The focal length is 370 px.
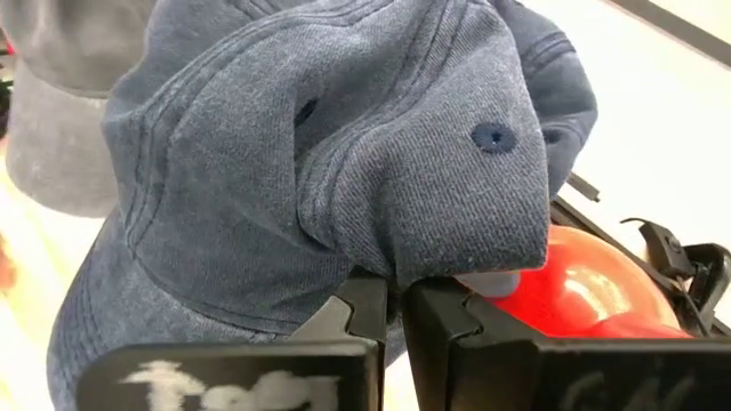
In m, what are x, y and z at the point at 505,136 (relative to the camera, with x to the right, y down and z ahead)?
(0.034, -0.016, 0.090)

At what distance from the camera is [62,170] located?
21.7 centimetres

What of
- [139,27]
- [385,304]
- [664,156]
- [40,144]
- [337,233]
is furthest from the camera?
[664,156]

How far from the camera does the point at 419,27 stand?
0.106 m

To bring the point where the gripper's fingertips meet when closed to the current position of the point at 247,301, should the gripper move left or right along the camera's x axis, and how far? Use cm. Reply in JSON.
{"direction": "left", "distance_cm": 4.6}

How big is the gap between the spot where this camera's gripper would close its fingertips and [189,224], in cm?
6.6

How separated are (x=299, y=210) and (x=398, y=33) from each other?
0.057m

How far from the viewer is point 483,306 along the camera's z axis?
0.070 m

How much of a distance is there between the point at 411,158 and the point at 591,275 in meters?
0.148

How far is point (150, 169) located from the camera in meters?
0.112

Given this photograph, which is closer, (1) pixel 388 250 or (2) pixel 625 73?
(1) pixel 388 250

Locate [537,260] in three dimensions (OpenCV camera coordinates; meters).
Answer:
(0.040, 0.013, 0.086)

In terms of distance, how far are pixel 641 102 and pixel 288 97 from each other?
62.32 inches

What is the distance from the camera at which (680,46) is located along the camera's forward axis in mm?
1318

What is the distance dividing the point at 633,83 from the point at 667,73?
0.121m

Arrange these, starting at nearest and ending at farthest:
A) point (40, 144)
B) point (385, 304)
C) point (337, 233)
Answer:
point (385, 304) → point (337, 233) → point (40, 144)

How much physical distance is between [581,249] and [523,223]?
5.65 inches

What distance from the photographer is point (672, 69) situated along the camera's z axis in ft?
4.275

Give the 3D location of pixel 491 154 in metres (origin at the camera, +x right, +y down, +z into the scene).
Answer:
(0.030, -0.012, 0.088)

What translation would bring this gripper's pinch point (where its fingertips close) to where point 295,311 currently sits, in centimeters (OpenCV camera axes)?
(-3.1, 1.4, 0.4)

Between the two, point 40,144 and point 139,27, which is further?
point 40,144

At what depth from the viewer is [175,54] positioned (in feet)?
0.376

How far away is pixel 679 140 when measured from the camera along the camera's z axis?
124.2 cm

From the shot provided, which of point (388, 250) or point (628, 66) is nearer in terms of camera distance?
point (388, 250)

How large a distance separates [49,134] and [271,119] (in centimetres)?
19.5

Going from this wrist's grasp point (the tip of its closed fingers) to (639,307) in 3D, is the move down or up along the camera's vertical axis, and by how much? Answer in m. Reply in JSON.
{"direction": "down", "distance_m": 0.031}

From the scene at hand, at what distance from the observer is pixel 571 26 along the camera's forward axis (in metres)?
1.387
